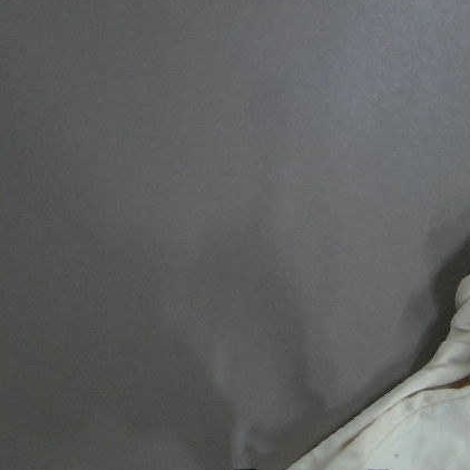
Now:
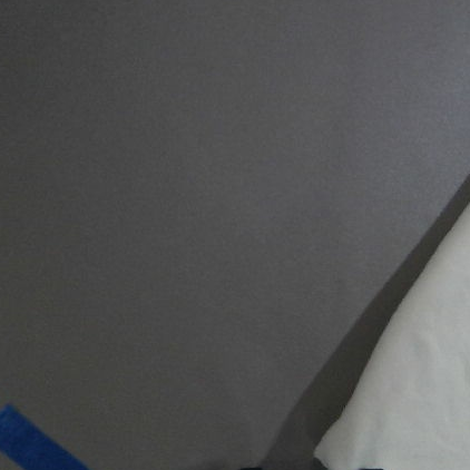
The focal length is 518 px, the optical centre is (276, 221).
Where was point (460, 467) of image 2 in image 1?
out of view
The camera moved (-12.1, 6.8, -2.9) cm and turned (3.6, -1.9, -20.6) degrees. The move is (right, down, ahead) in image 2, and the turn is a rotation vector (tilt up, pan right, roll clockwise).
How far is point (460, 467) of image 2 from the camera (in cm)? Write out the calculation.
Match in image 1: out of view, so can't triangulate
Depth by eye ≈ 18.1 cm
